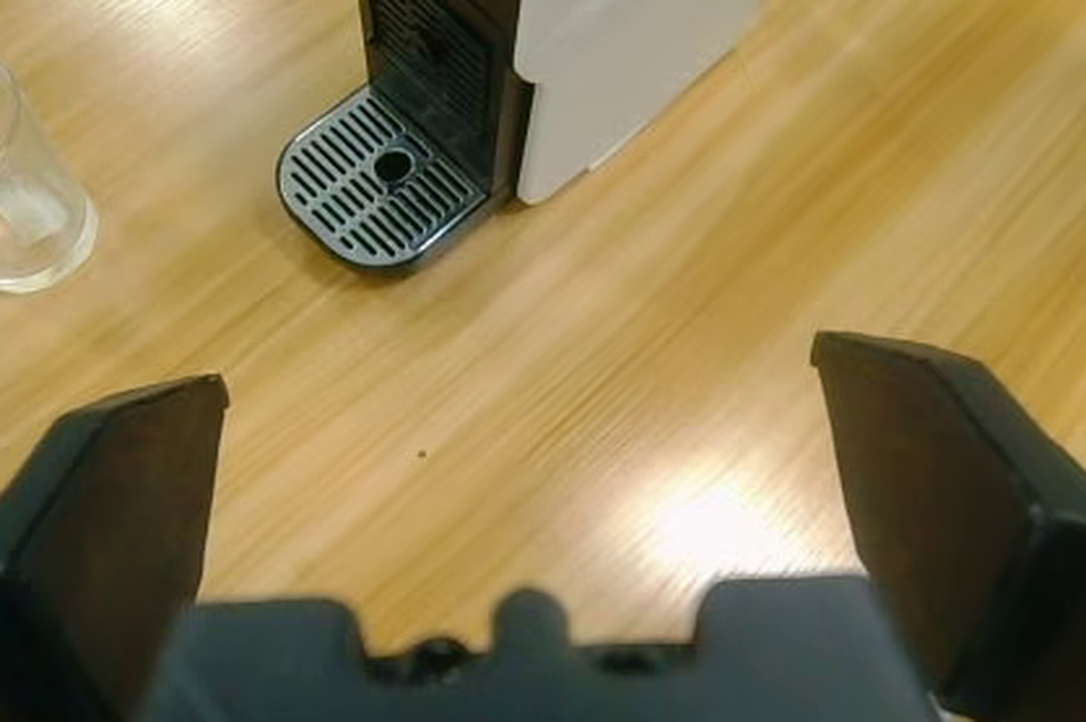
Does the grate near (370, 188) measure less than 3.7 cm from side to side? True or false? false
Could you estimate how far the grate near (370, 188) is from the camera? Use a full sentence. From the lens, the grate near (370, 188) is about 36.2 cm away.
